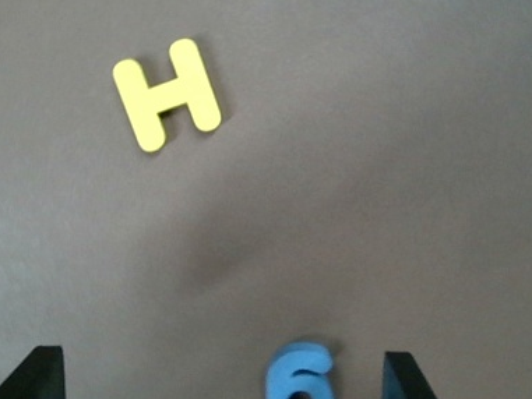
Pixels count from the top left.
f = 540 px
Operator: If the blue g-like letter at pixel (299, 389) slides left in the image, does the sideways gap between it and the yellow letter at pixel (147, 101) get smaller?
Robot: yes
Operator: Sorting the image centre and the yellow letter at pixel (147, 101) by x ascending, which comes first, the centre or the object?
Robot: the object
